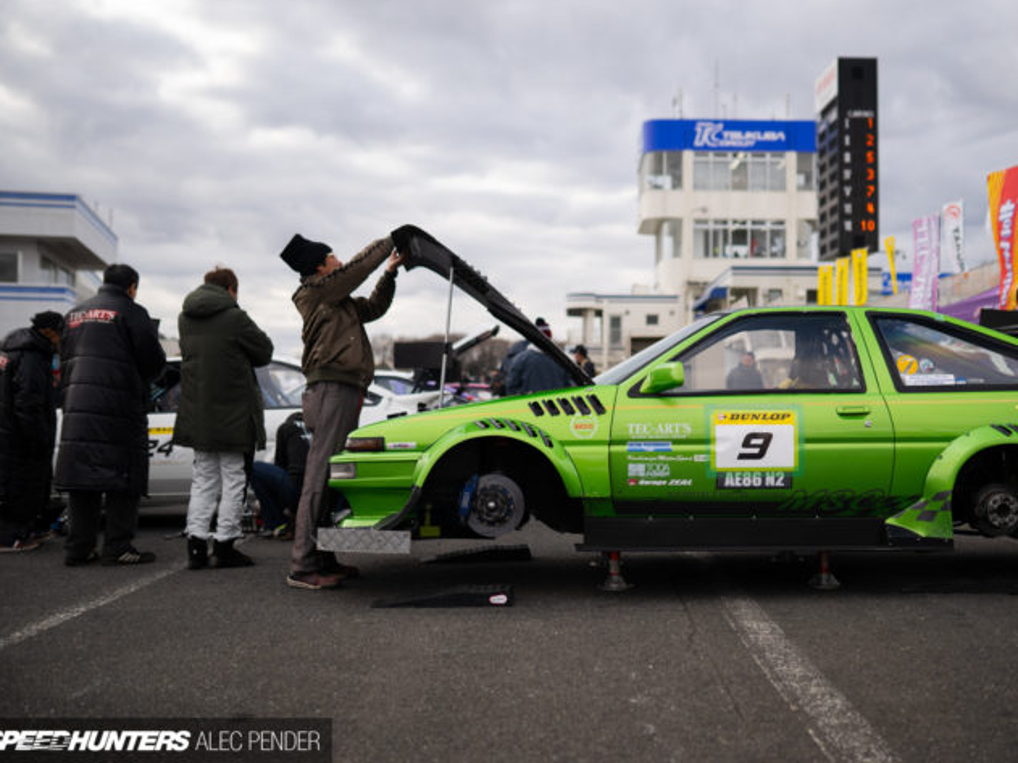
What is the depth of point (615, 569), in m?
4.691
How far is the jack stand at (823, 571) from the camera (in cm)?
469.5
